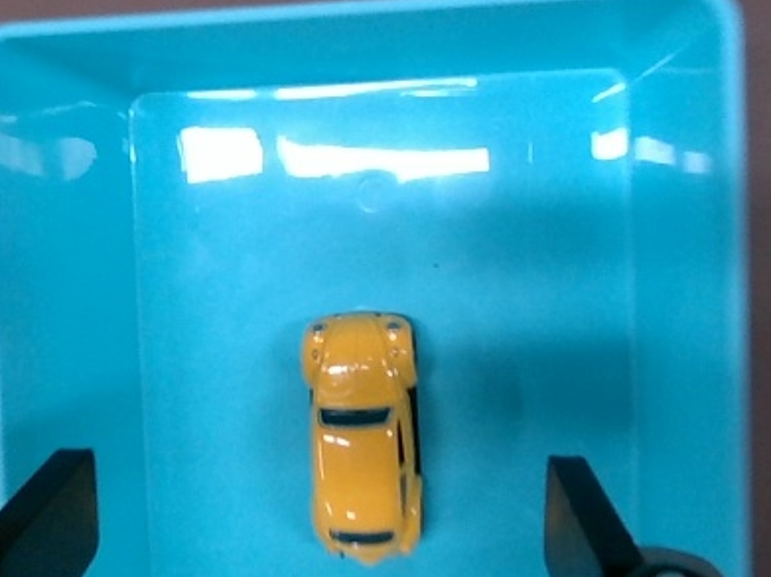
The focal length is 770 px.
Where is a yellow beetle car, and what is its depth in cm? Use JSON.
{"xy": [357, 355], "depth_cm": 31.9}
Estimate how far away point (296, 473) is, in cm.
34.9
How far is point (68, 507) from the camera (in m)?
0.138
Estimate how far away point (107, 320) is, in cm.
32.8
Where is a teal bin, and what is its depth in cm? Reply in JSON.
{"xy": [507, 168], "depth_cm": 33.2}
